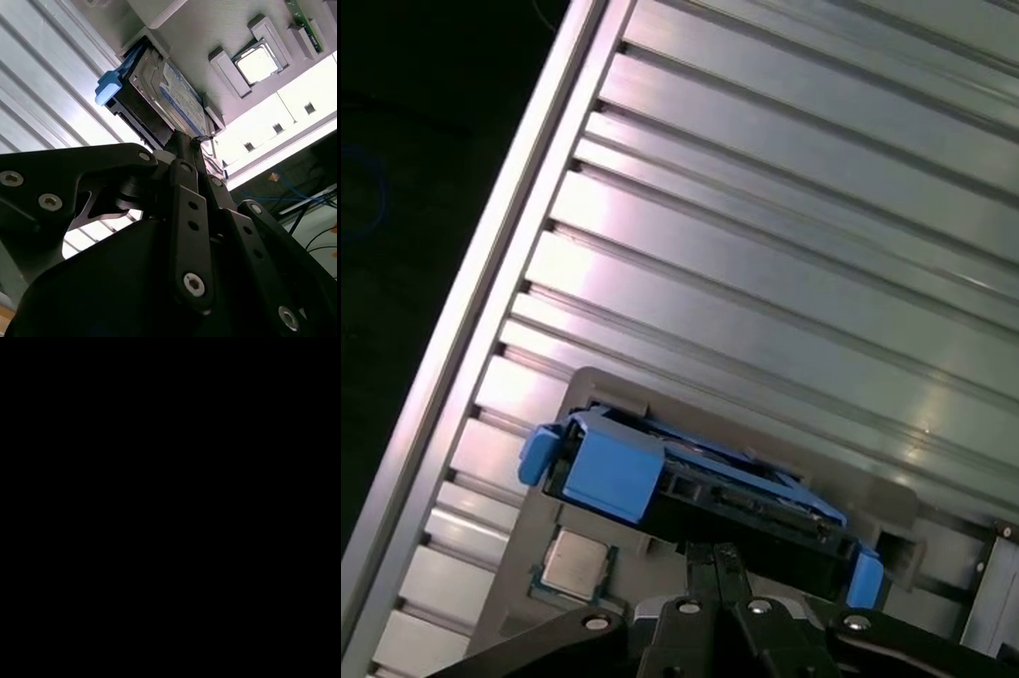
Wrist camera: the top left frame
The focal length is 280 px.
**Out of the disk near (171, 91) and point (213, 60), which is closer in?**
disk near (171, 91)

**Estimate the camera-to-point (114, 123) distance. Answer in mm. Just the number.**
336

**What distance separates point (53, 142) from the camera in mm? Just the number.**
352

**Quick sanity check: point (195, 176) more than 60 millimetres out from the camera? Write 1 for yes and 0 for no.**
1

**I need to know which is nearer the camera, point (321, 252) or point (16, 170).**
point (16, 170)

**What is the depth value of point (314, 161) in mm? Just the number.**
1290

